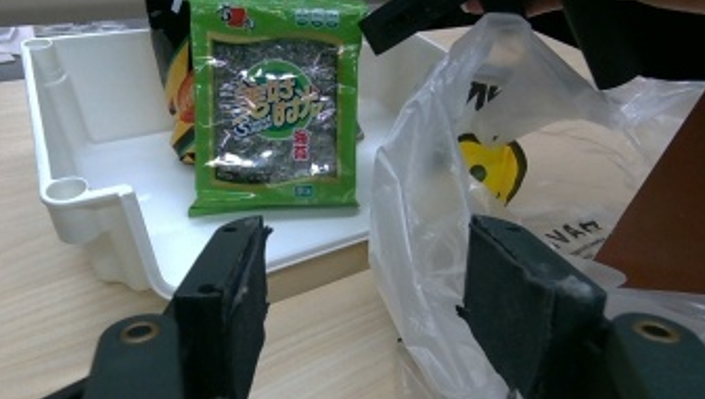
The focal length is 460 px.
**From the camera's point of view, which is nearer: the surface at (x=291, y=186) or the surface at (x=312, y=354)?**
the surface at (x=312, y=354)

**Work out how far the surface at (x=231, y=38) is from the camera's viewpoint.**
approx. 27.4 centimeters

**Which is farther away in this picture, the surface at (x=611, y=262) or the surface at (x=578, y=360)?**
the surface at (x=611, y=262)

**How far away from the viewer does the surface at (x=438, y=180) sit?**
approx. 14.9 centimeters

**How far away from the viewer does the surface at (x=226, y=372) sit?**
approx. 7.3 centimeters

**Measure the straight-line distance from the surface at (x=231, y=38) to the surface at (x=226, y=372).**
approx. 24.3 centimeters

